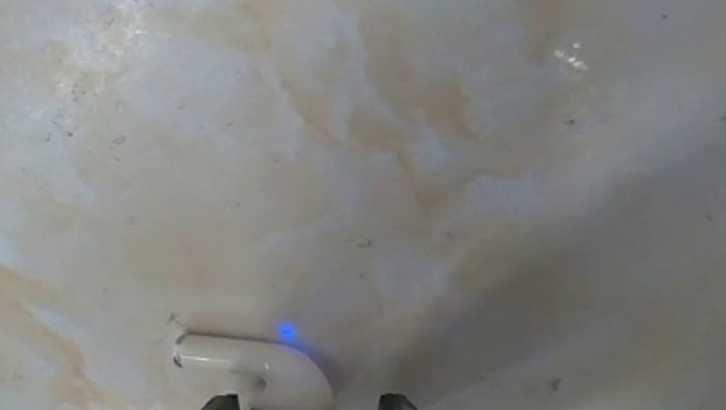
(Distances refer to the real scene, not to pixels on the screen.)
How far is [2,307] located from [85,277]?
0.064 ft

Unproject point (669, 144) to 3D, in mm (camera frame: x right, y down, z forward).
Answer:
(47, -9, 126)

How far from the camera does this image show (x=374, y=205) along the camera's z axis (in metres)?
0.134

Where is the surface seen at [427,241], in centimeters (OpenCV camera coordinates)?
(1.1, 0.6, 13.5)

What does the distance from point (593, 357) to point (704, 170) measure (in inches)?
1.47

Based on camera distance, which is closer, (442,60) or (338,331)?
(442,60)

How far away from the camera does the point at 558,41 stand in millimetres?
121

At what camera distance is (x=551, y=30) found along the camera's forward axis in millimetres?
121

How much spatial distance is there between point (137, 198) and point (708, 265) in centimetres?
9.6

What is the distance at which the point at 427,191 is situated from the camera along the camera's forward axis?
0.433 feet

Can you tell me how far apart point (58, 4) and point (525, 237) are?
8.3 cm

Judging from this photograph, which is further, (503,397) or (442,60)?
(503,397)

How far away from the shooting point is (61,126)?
0.436 feet

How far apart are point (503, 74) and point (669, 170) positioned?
30 millimetres

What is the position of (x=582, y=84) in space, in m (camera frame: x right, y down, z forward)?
(0.033, -0.018, 0.123)

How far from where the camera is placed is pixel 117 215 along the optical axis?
0.138 m

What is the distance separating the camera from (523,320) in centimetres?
14.0

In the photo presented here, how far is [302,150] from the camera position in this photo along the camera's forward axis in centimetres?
13.1

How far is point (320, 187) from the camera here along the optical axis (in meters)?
0.133

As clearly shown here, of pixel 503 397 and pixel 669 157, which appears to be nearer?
pixel 669 157

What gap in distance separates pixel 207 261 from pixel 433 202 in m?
0.041
